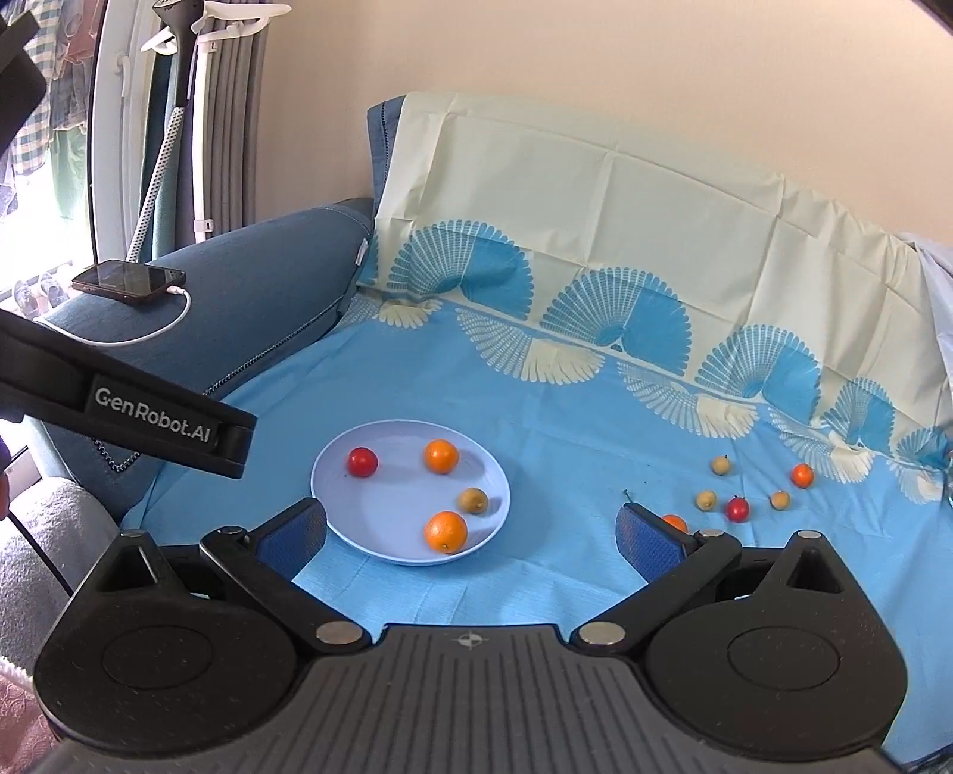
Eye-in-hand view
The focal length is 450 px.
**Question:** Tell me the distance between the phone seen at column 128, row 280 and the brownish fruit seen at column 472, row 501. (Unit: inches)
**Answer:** 17.3 inches

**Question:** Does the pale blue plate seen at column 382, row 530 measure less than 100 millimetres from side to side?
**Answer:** no

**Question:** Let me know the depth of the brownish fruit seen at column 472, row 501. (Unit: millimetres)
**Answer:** 421 millimetres

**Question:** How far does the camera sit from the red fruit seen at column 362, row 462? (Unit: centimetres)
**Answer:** 43.2 centimetres

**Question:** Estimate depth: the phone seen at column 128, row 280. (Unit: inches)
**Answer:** 14.4 inches

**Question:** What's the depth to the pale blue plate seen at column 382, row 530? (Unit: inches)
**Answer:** 15.4 inches

